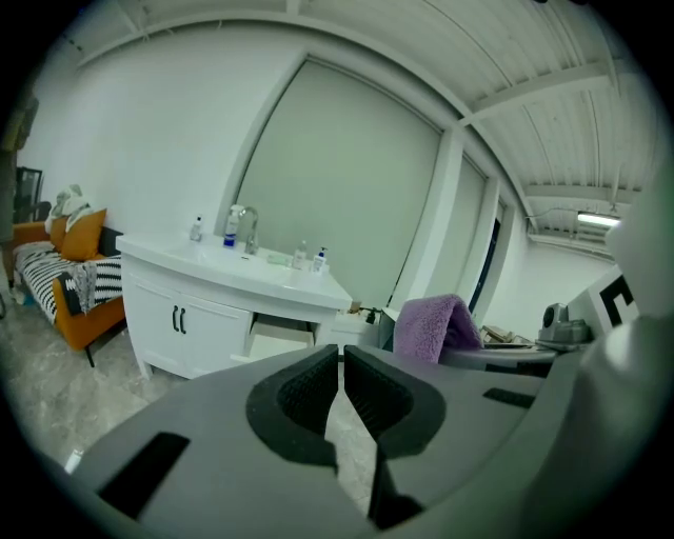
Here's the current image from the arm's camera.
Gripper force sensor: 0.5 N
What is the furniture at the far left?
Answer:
It is an orange sofa with a striped cover.
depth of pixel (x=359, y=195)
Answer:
121.4 cm
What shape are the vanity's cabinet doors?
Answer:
Rectangular
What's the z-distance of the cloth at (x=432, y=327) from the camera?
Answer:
8.4 cm
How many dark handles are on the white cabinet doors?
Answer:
Two handles
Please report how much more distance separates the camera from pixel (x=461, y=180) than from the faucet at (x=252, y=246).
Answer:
65.8 cm
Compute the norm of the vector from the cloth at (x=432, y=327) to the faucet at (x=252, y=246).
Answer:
93.7 cm
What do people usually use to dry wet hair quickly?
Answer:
A hair dryer
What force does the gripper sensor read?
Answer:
0.5 N
